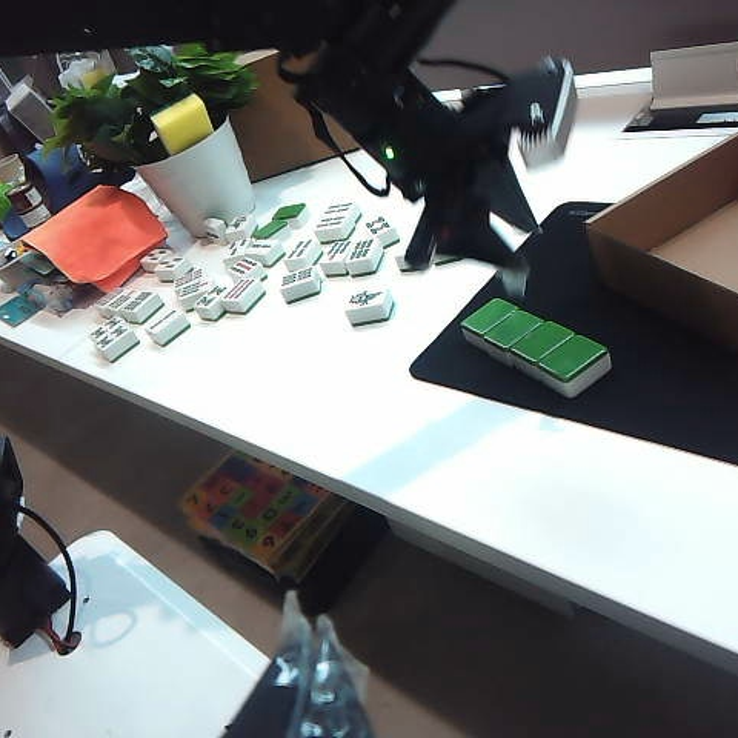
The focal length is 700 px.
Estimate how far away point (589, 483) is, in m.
0.47
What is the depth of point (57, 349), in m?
0.97
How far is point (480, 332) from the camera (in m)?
0.60
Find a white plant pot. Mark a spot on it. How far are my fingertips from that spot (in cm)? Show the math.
Where the fingertips would meet: at (310, 639), depth ≈ 9.6 cm
White plant pot: at (202, 183), depth ≈ 104.2 cm
Forward = object depth − fingertip depth = 104.2 − 9.6 = 94.6 cm
Right of the fingertips ≈ -25.0 cm
Down from the fingertips ≈ -31.0 cm
Distance = √(forward² + right² + down²) = √(94.6² + (-25.0)² + (-31.0)²) = 102.6 cm
